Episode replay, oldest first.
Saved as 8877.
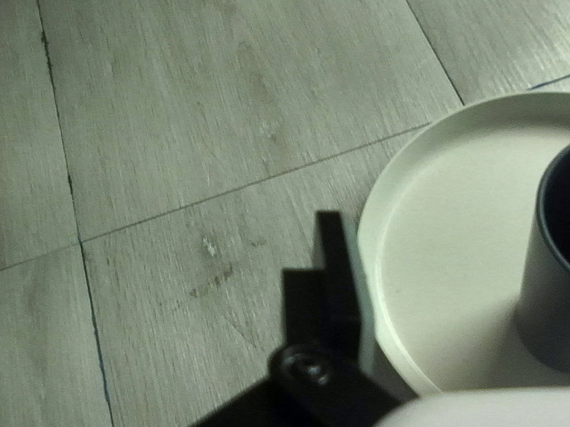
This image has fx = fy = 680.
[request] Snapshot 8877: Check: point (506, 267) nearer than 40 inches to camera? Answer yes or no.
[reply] Yes
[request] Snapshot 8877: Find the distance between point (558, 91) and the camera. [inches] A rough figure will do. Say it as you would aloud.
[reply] Nineteen inches
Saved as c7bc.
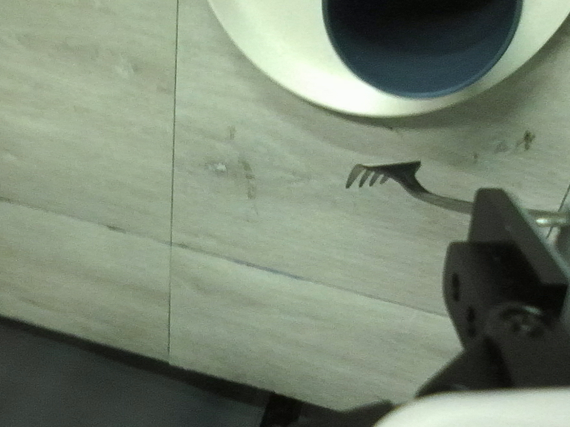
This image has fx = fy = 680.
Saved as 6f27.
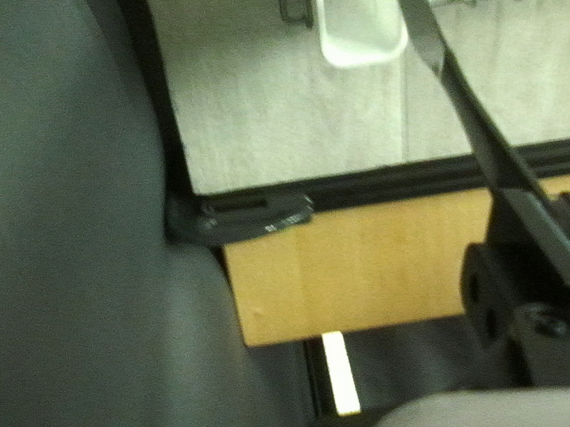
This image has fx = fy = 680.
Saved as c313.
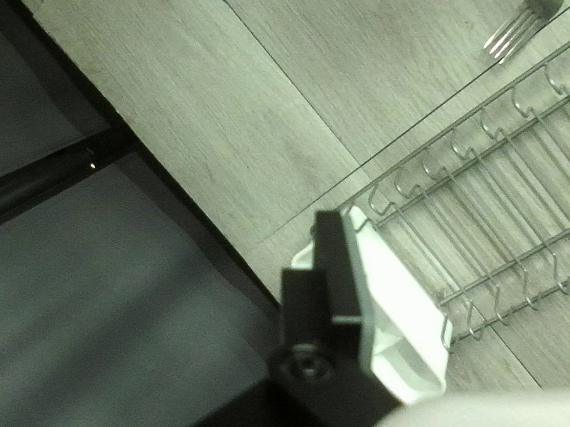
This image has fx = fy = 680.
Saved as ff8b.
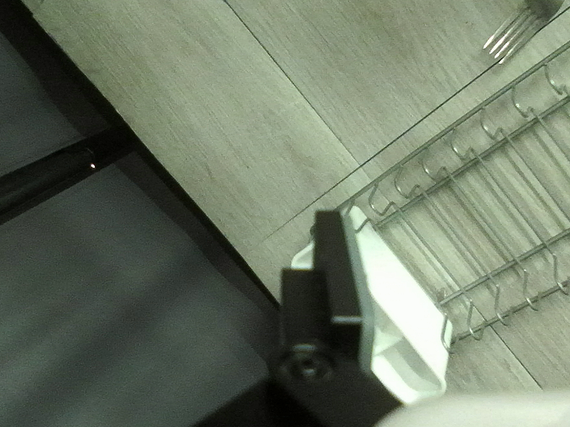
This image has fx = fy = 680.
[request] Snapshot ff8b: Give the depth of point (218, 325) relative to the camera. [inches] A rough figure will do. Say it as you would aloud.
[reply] Twenty-six inches
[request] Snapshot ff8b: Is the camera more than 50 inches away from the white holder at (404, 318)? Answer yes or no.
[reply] No
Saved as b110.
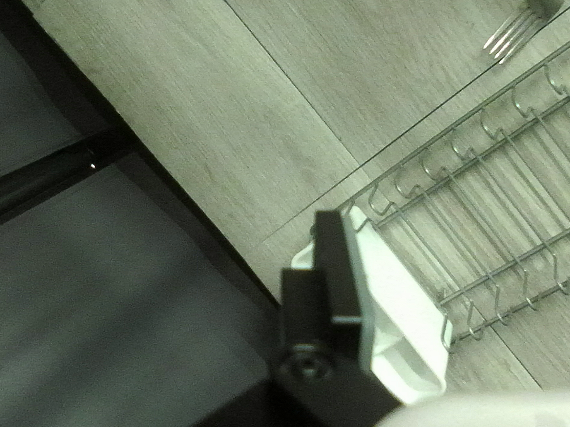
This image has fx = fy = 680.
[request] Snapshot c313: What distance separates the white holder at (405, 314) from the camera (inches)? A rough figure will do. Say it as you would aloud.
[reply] Twenty-two inches
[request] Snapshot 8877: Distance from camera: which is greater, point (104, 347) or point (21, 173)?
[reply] Point (21, 173)
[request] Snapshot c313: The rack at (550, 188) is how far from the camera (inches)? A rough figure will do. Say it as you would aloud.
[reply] Twenty-two inches
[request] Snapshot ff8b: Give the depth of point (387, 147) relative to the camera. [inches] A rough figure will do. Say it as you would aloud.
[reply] Twenty-three inches
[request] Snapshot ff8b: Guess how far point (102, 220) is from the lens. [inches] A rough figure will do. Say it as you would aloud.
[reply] Twenty-six inches
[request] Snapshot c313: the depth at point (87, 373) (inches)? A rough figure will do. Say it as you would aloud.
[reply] Twenty-one inches
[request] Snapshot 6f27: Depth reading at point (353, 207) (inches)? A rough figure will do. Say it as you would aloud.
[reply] Twenty inches
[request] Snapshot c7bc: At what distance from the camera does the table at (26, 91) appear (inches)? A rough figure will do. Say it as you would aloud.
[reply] Twenty-three inches
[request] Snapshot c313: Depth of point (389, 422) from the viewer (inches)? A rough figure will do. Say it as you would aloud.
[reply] Three inches
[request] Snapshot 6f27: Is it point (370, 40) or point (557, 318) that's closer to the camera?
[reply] Point (557, 318)
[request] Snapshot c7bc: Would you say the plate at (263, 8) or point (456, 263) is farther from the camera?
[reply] The plate at (263, 8)
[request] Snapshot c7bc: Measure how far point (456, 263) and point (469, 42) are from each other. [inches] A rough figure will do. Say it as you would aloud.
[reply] Ten inches
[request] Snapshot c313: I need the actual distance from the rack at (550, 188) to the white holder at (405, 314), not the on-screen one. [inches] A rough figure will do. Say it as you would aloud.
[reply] Six inches
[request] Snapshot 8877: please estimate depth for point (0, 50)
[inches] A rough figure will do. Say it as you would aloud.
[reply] Twenty-five inches
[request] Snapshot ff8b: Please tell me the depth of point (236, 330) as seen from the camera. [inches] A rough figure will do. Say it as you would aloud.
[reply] Twenty-seven inches
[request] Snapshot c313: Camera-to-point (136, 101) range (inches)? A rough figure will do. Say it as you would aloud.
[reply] Twenty-six inches
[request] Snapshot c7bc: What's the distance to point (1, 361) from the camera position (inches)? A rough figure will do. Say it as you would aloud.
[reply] Thirty inches
